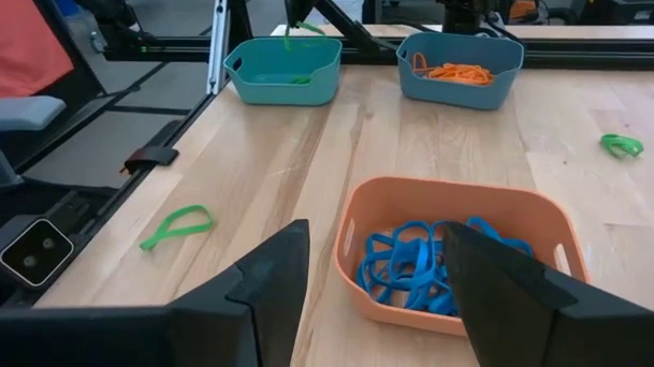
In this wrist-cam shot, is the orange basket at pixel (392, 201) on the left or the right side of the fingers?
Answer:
right
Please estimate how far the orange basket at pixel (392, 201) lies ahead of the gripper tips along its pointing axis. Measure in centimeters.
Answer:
16.2
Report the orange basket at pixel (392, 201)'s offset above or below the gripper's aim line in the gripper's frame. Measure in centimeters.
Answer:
down 6.4
